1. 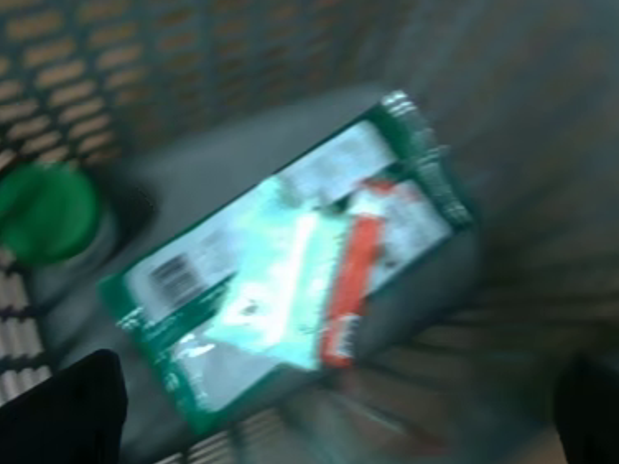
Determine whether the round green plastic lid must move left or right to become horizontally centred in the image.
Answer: Right
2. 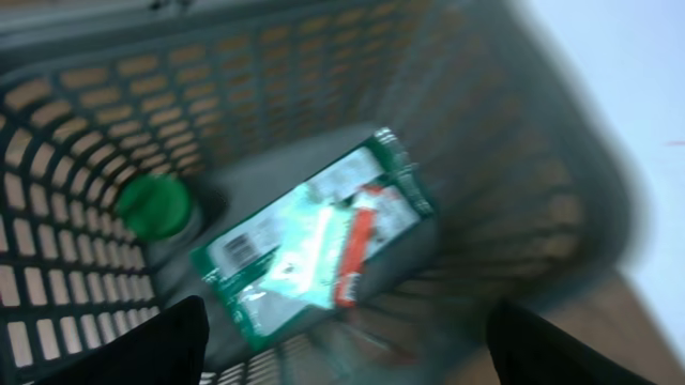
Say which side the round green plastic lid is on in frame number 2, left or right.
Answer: Left
